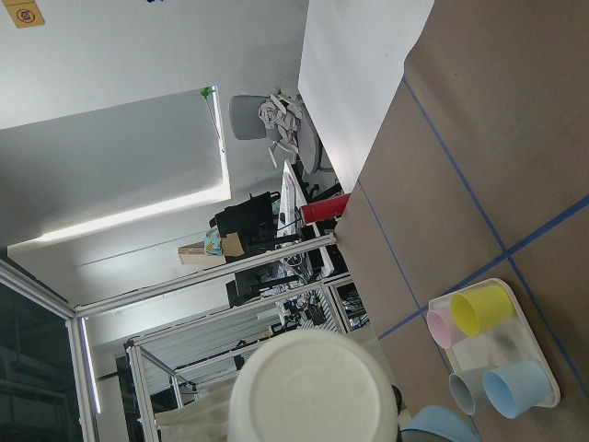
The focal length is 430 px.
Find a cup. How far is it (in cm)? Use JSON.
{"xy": [516, 387], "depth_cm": 65.8}
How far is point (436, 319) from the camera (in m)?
0.82
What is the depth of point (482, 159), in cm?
70.0
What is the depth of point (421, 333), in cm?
109.6
